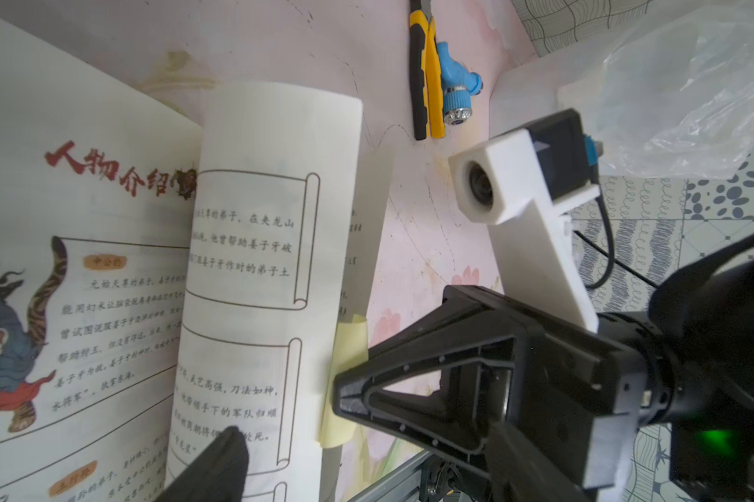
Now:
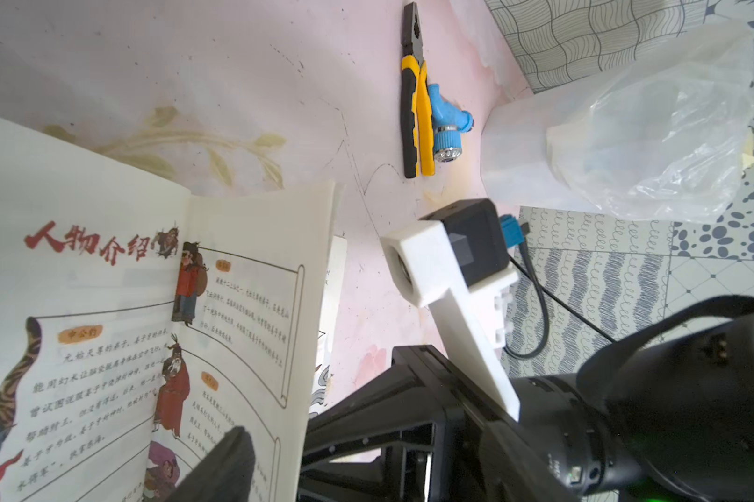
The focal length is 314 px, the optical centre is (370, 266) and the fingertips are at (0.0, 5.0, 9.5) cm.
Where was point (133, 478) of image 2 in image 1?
[163, 421]
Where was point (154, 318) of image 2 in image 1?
[177, 261]
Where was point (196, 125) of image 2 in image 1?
[209, 72]
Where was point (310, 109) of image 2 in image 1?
[320, 63]
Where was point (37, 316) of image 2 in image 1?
[62, 236]
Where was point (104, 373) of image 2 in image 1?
[130, 307]
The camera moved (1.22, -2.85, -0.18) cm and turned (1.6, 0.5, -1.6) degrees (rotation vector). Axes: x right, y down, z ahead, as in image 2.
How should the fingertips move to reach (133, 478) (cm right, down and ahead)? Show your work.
Match in image 1: (163, 421)
Lens distortion: small
With the camera's turn undone = (163, 421) rotated by (-1.6, -0.5, 1.6) degrees = (152, 427)
Shift in y = 427 - 478 = -51 px
Pixels from centre = 427 - 266 = 161 px
Depth = (focal length · move down - pixels from centre · move ahead) / shift = (314 · (-2.85) - 161 · (-0.18)) / (-51) = (-894.9 - (-28.98)) / (-51) = -865.92 / (-51) = 17.0 cm
Right of the camera ≈ -12.8 cm
Down from the camera ≈ 10.8 cm
From the fingertips = (right, down, depth) - fingertips = (-12.8, 10.8, 17.0) - (0.0, 5.0, 9.5) = (-12.8, 5.8, 7.5) cm
Between the fingers? no
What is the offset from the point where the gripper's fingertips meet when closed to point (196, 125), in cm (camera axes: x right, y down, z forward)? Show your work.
Match in image 1: (209, 72)
Lens distortion: small
With the camera's turn undone = (209, 72) rotated by (-1.6, -0.5, 1.6) degrees = (214, 79)
Shift in y = 79 - 125 = -46 px
Pixels from centre = 79 - 266 = -187 px
Depth = (focal length · move down - pixels from centre · move ahead) / shift = (314 · (-2.85) - (-187) · (-0.18)) / (-46) = (-894.9 - 33.66) / (-46) = -928.56 / (-46) = 20.2 cm
Right of the camera ≈ -11.2 cm
Down from the camera ≈ -8.5 cm
From the fingertips = (right, down, depth) - fingertips = (-11.2, -8.5, 20.2) - (0.0, 5.0, 9.5) = (-11.2, -13.5, 10.7) cm
Between the fingers? no
